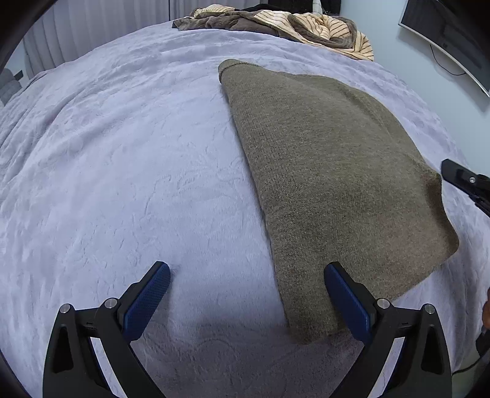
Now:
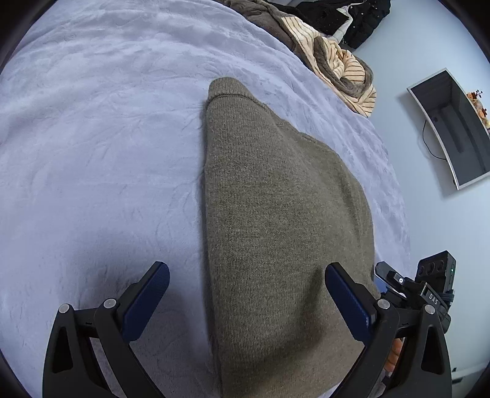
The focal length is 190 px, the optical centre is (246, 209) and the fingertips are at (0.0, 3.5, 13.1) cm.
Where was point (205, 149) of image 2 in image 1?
[229, 103]
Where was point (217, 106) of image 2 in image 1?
[225, 75]
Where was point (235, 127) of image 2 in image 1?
[242, 80]
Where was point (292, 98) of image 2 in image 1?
[285, 62]
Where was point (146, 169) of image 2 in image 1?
[193, 124]
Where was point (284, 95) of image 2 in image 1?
[278, 62]
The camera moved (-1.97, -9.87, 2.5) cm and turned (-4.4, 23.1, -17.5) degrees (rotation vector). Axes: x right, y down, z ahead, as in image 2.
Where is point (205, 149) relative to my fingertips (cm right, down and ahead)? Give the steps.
Same point in image 1: (229, 103)
Lens distortion: too large to triangulate
Depth ≈ 14.6 cm
Right of the camera ≈ -3.4 cm
Down from the camera ≈ -4.8 cm
Offset = (right, down, depth) - fingertips = (-3.4, -4.8, 14.6) - (0.0, 3.5, 13.1) = (-3.4, -8.3, 1.5) cm
If I closed now, would that point be between the fingertips? no
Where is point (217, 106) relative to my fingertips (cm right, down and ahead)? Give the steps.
Same point in image 1: (225, 75)
Lens distortion: too large to triangulate
Depth ≈ 12.8 cm
Right of the camera ≈ -2.2 cm
Down from the camera ≈ -7.9 cm
Offset = (right, down, depth) - fingertips = (-2.2, -7.9, 12.8) - (0.0, 3.5, 13.1) = (-2.2, -11.4, -0.3) cm
If I closed now, would that point be between the fingertips? no
